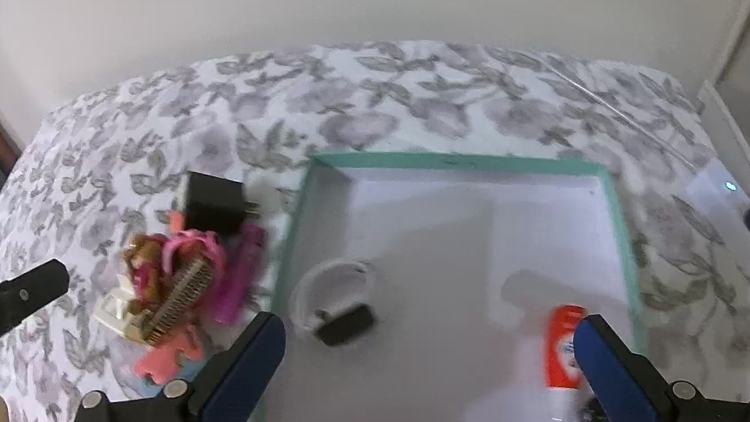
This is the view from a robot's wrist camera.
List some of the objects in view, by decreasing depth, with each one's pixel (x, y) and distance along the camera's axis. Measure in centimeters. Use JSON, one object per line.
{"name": "black plastic part", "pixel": [218, 205], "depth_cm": 22.7}
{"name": "purple marker", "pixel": [228, 302], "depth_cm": 21.7}
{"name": "pink hair tie", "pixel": [212, 250], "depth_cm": 21.5}
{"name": "black plastic part", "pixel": [347, 326], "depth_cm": 19.5}
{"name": "red and white bottle", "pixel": [563, 376], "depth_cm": 17.6}

